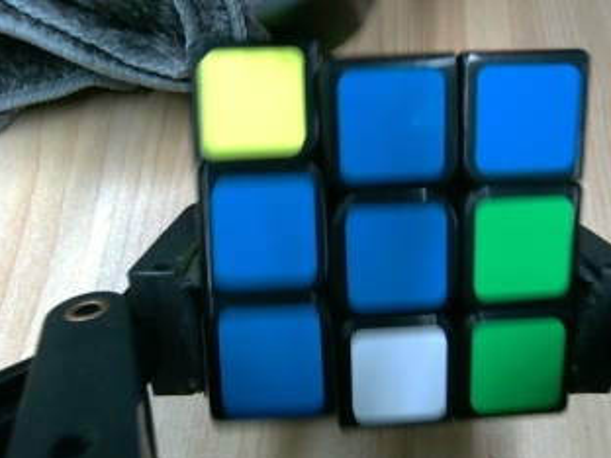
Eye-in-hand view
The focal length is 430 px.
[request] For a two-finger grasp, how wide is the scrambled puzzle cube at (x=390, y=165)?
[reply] 49 millimetres
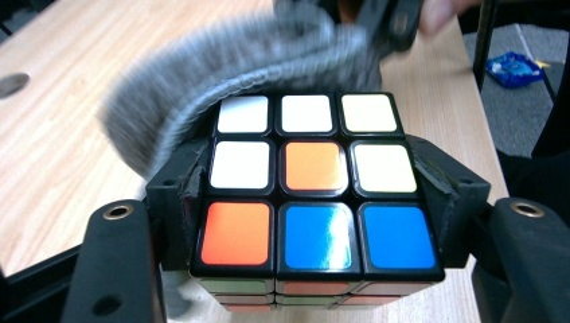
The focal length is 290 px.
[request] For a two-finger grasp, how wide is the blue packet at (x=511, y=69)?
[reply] 170 millimetres
